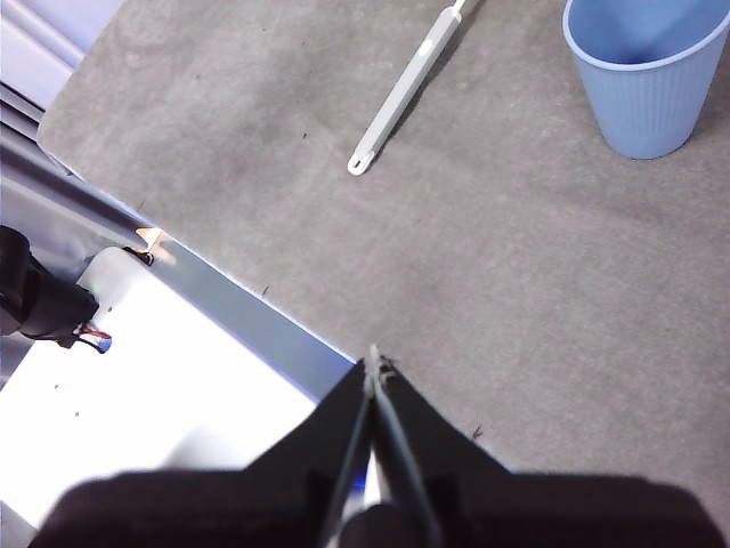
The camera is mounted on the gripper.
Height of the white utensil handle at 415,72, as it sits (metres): 0.02
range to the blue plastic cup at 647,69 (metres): 0.25
